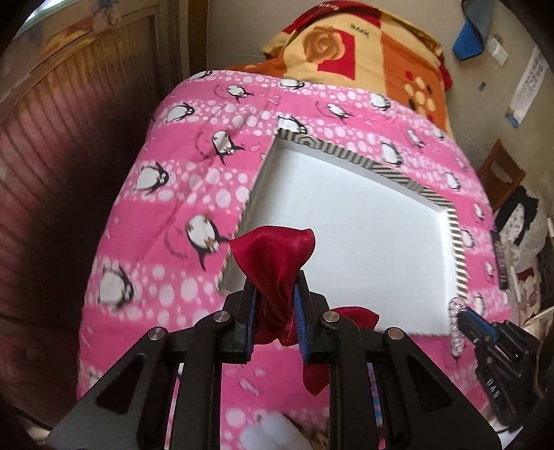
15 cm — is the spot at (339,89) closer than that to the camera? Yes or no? no
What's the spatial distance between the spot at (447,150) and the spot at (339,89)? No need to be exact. 32 cm
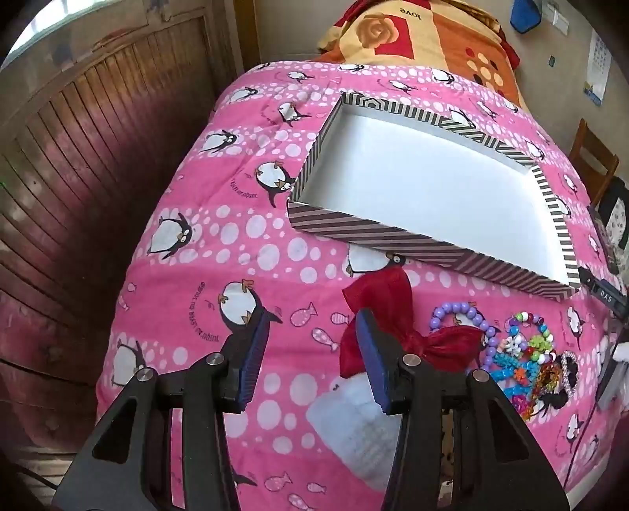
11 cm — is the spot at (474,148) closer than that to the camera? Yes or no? no
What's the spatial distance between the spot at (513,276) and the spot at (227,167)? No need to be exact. 31 cm
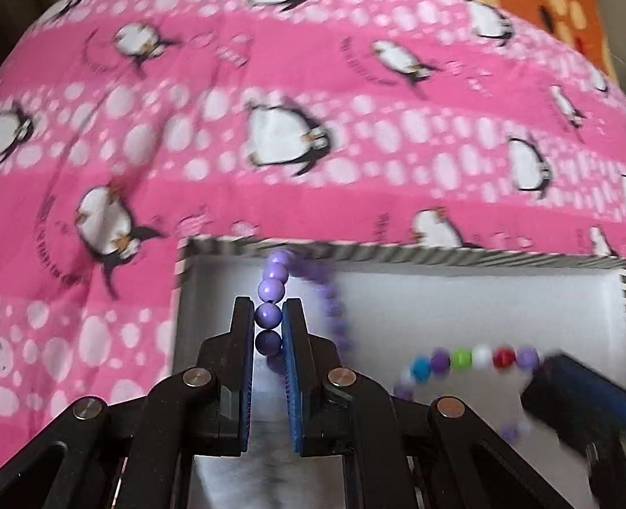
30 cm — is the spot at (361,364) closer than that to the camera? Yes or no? yes
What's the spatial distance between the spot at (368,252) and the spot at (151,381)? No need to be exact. 12 cm
